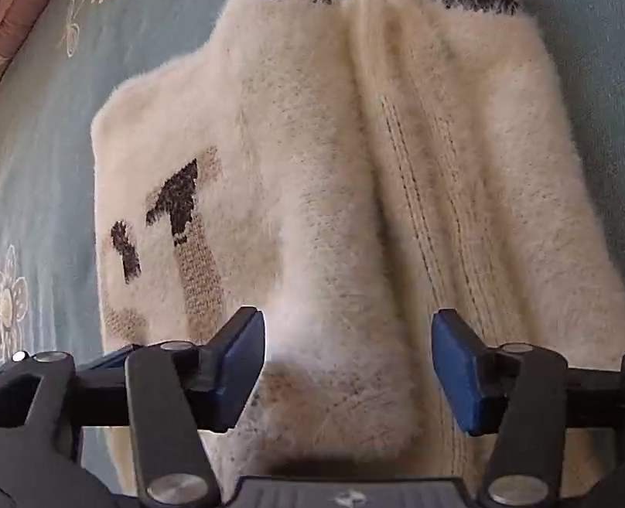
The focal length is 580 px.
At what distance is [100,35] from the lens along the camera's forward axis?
541 millimetres

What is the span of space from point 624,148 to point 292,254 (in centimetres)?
12.1

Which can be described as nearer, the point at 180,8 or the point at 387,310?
the point at 387,310

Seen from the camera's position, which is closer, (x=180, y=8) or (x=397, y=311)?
(x=397, y=311)

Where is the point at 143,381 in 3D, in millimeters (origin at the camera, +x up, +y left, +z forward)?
(-21, 27, 88)

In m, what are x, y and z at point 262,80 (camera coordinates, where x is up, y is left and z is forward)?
(0.056, 0.017, 0.181)

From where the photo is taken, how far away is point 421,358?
14.5 cm

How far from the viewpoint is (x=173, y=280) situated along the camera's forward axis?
20.9 cm

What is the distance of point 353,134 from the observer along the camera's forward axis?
0.595ft

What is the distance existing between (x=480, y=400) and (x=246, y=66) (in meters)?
0.142

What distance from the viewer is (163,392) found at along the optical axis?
0.280ft

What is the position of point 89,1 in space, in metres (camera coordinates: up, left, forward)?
(0.292, 0.271, 0.599)

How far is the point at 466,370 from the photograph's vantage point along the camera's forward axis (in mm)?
97

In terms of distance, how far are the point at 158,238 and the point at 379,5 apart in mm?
123

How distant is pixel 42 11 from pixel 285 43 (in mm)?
821

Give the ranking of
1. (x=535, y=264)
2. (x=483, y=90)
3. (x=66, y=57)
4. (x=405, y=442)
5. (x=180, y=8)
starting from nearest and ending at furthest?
(x=405, y=442) → (x=535, y=264) → (x=483, y=90) → (x=180, y=8) → (x=66, y=57)

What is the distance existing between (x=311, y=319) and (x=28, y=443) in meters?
0.092

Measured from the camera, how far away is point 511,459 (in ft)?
0.209

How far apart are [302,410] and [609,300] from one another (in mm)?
96

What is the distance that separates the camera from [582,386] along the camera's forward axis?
0.290 ft

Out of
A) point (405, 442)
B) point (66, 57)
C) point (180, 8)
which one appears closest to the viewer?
point (405, 442)

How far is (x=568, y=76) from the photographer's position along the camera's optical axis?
194 mm
